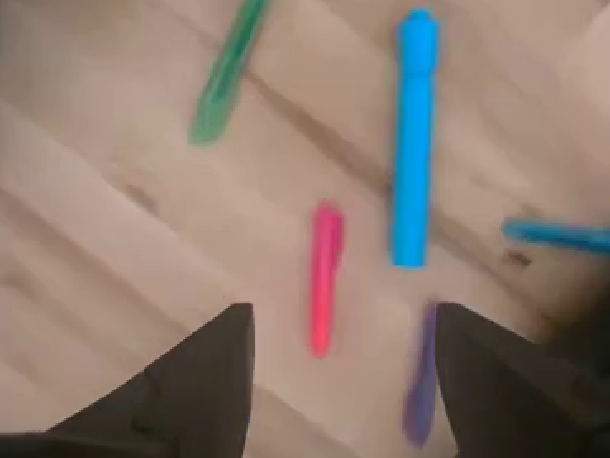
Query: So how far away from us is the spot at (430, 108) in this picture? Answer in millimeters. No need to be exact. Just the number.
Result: 255
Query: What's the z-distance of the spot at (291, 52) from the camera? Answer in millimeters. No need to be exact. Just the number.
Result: 262
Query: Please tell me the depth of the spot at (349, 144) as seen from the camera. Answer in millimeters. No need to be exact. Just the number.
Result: 273
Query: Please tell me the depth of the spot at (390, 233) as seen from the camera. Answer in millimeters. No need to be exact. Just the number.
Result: 284
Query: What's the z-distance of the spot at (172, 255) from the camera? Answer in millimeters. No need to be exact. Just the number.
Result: 296
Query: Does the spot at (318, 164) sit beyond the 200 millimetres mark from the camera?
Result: yep
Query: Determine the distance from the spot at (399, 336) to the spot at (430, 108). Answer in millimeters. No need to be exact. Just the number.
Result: 127
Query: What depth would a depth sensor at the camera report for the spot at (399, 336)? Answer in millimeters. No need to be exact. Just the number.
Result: 301
